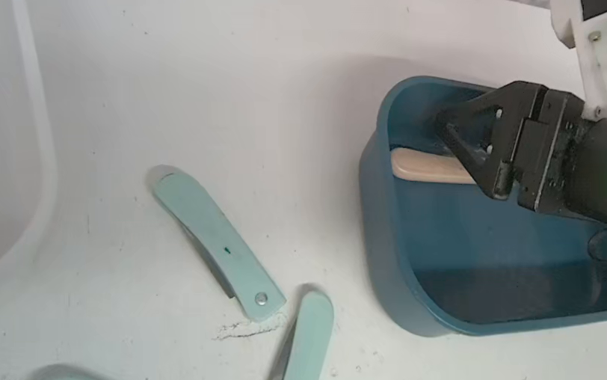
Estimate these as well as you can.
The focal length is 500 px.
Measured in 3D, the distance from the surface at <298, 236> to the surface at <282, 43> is 14.2 cm.
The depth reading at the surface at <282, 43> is 38.6 cm.
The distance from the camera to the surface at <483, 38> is 47.8 cm.
